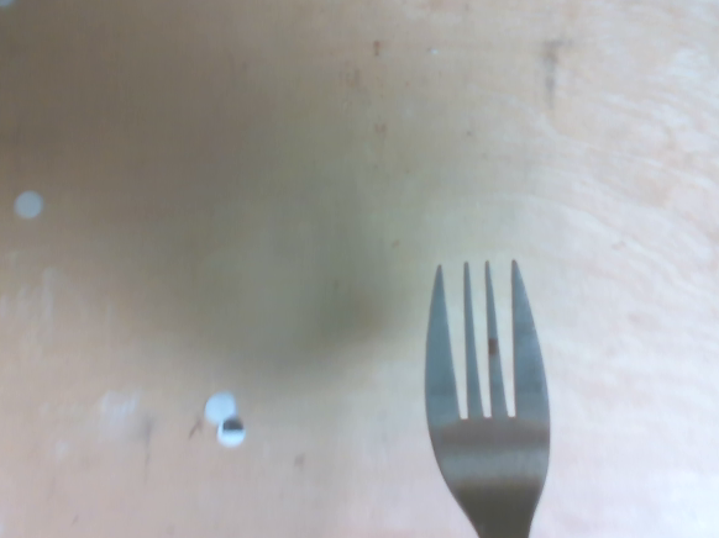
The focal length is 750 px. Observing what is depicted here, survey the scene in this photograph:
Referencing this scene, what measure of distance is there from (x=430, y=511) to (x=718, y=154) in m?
0.132

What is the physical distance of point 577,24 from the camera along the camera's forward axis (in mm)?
222

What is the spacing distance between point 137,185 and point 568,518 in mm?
160

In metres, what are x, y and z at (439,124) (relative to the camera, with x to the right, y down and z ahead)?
(0.024, -0.043, 0.223)

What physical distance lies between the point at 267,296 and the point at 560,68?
0.109 metres

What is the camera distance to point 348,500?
0.219 metres

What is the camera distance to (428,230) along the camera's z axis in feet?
0.726

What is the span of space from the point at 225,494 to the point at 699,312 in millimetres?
147

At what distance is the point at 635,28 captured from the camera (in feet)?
0.728

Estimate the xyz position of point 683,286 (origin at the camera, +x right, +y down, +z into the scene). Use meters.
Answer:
(0.093, 0.005, 0.218)

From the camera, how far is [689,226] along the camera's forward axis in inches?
8.62

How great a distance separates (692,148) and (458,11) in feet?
0.257

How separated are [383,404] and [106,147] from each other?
113mm

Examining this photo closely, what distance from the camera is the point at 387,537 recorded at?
0.218 m

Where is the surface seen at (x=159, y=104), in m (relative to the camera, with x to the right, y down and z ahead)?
(-0.060, -0.050, 0.226)

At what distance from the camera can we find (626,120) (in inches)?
8.69

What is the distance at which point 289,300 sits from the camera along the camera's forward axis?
0.728 feet

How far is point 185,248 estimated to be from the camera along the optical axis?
22.4cm
